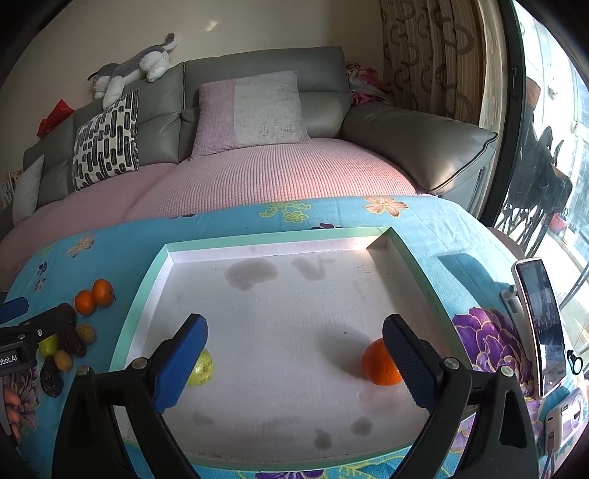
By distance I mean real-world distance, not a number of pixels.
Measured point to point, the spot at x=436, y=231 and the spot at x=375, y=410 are 0.279 metres apart.
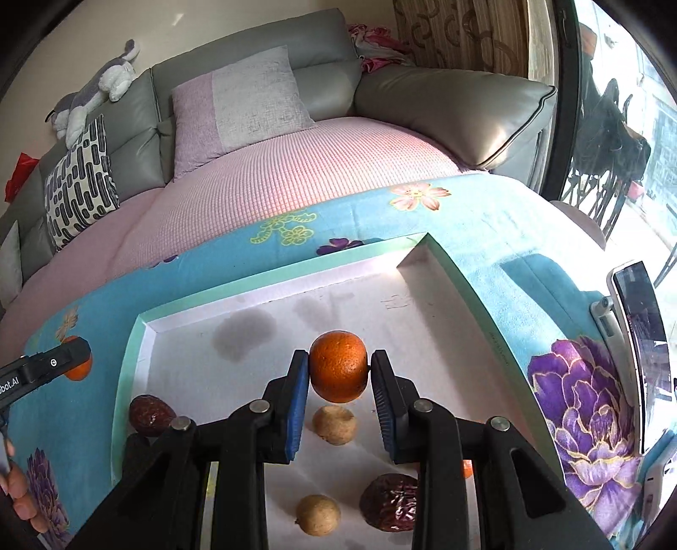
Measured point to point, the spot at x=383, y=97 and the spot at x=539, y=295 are 0.680 metres apart.
